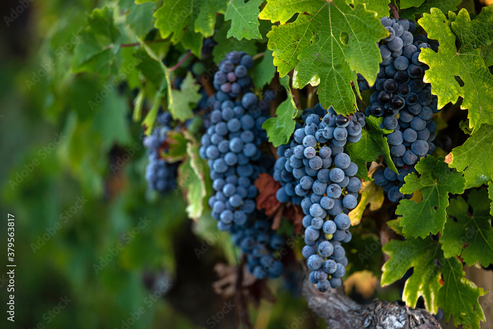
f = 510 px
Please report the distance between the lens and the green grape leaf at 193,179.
55 cm
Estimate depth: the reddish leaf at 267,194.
46 cm
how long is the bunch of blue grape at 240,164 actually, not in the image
21 cm
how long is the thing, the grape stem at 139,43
5 cm
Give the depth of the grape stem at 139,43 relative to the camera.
51 cm
